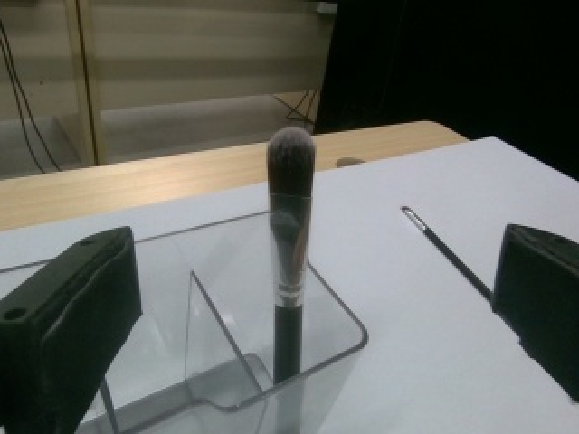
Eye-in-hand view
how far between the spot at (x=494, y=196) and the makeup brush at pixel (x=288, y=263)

Approximately 13.9 inches

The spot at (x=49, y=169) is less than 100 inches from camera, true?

Yes

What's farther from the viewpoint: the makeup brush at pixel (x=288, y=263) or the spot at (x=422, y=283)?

The spot at (x=422, y=283)

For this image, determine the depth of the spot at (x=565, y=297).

Approximately 3.0 inches

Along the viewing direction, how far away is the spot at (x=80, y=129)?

Approximately 52.2 inches

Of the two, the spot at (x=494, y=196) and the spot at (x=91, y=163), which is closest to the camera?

The spot at (x=494, y=196)

